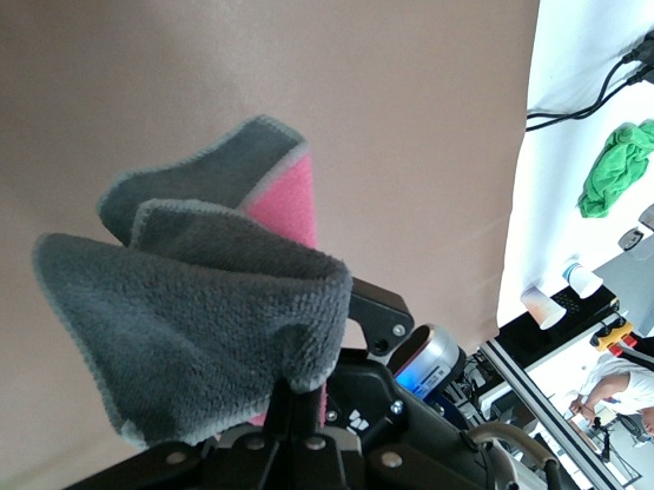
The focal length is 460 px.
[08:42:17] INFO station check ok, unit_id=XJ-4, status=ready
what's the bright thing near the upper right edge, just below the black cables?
a crumpled green cloth
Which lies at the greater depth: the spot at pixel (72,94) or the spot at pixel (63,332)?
The spot at pixel (63,332)
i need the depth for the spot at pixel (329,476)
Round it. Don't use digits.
Four inches
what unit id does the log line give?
the unit id in the log is XJ-4.
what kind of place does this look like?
a robotics lab or workshop
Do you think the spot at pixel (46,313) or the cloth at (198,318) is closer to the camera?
The cloth at (198,318)
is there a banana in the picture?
no, there's no banana in view.
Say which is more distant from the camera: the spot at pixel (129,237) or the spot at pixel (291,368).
The spot at pixel (129,237)
